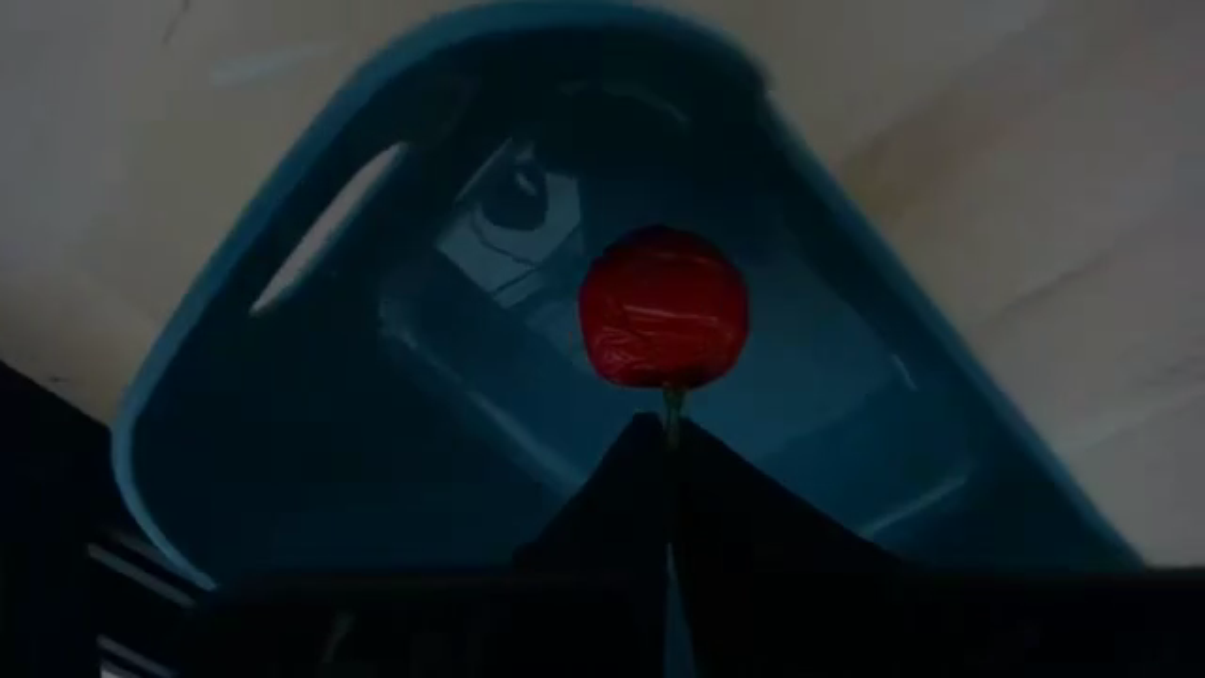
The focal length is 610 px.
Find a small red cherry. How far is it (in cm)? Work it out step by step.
Position in the image: (661, 309)
Opposite edges: (599, 257), (724, 375)
Apparent size = sqrt((724 - 599)^2 + (375 - 257)^2) = 172 px
True size ≈ 2.6 cm
Depth = focal length * true size / apparent size = 610 * 2.6 / 172 = 9.2 cm
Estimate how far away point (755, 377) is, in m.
0.134
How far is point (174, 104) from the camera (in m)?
0.114
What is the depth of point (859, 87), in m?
0.102
